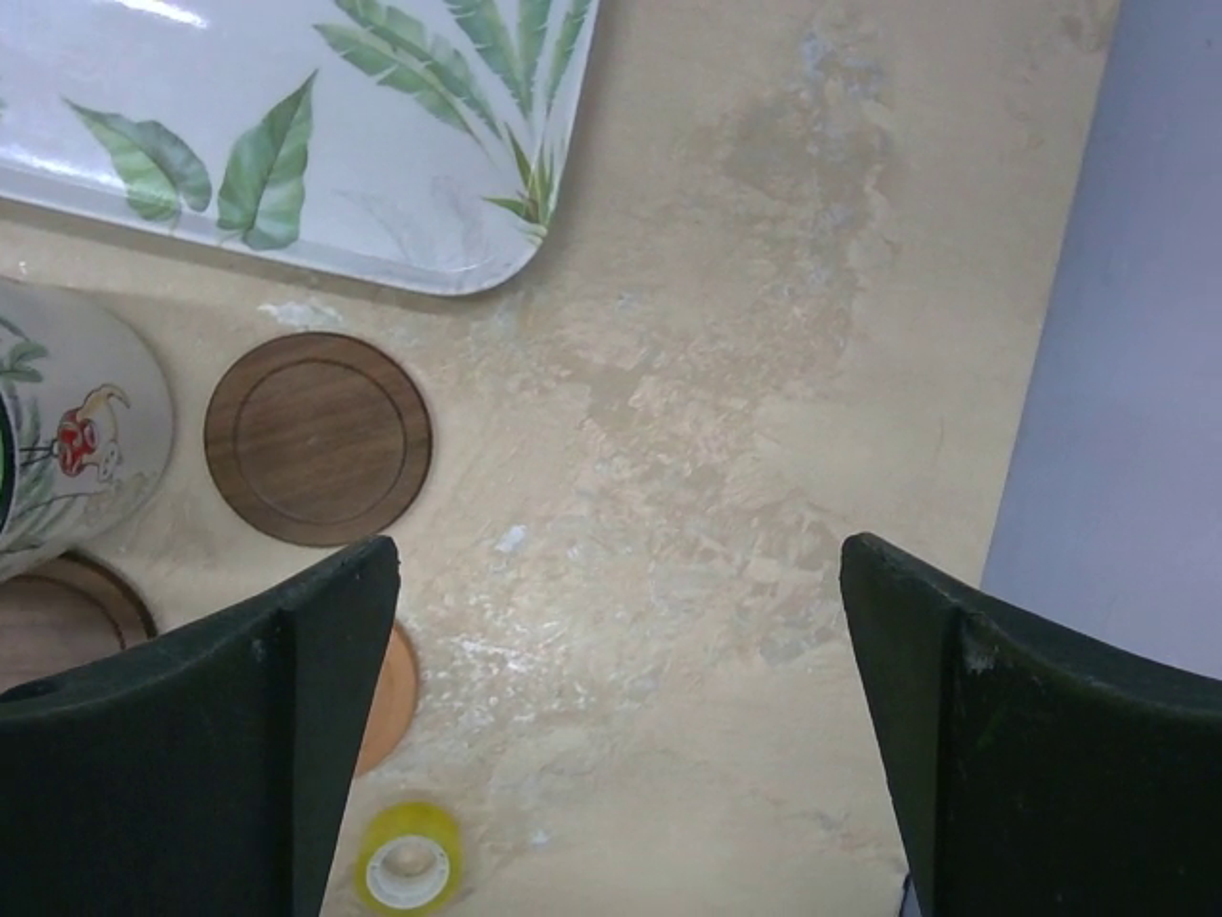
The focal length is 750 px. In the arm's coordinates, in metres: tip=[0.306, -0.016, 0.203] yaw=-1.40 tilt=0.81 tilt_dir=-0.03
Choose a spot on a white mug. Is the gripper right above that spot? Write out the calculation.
White mug: at (86, 411)
Where the gripper would land: (534, 459)
Offset right in the picture: about -0.145 m
Offset up in the picture: about 0.026 m
Picture right, in the arm's axes = (cos(yaw), sin(yaw)) = (cos(-1.40), sin(-1.40)) = (0.170, -0.985)
Picture up, in the arm's axes = (-sin(yaw), cos(yaw)) = (0.985, 0.170)
Move = offset right * picture right + offset up * picture up = -0.145 * (0.170, -0.985) + 0.026 * (0.985, 0.170) = (0.001, 0.147) m
Goal = tip + move = (0.306, -0.016) + (0.001, 0.147) = (0.307, 0.131) m
Distance to move = sqrt(0.001^2 + 0.147^2) = 0.147 m
Lined up (within 0.02 m)? 0.147 >= 0.02, so no
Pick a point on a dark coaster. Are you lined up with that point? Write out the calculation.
Dark coaster: at (316, 428)
Where the gripper would land: (534, 459)
Offset right in the picture: about -0.092 m
Offset up in the picture: about 0.016 m
Picture right, in the arm's axes = (cos(yaw), sin(yaw)) = (cos(-1.40), sin(-1.40)) = (0.170, -0.985)
Picture up, in the arm's axes = (-sin(yaw), cos(yaw)) = (0.985, 0.170)
Move = offset right * picture right + offset up * picture up = -0.092 * (0.170, -0.985) + 0.016 * (0.985, 0.170) = (0.000, 0.093) m
Goal = tip + move = (0.306, -0.016) + (0.000, 0.093) = (0.306, 0.077) m
Distance to move = sqrt(0.000^2 + 0.093^2) = 0.093 m
Lined up (within 0.02 m)? 0.093 >= 0.02, so no
